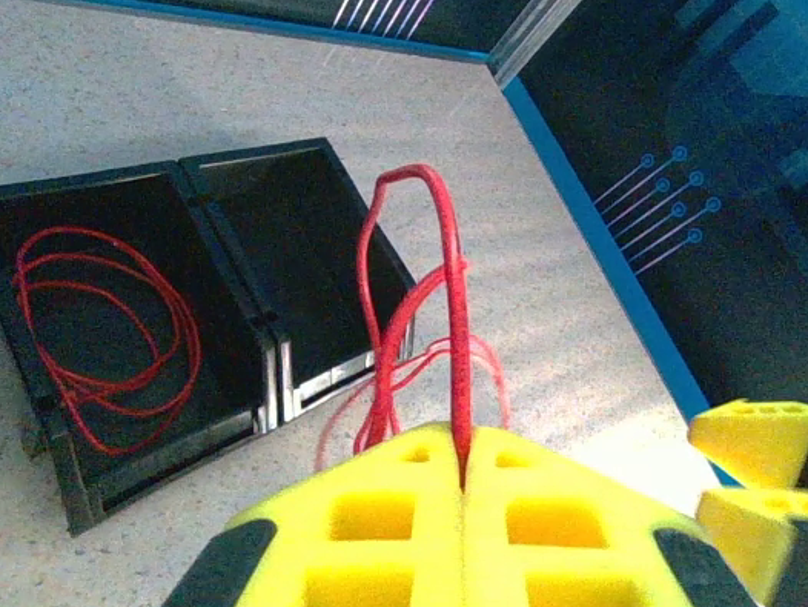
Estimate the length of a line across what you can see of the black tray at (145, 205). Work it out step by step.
True size ~ 18.1 cm
Opposite edges: (53, 180), (188, 469)
Size in pixels = sqrt((188 - 53)**2 + (469 - 180)**2) = 319 px
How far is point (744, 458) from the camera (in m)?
0.307
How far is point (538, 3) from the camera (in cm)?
80.5
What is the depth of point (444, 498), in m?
0.069
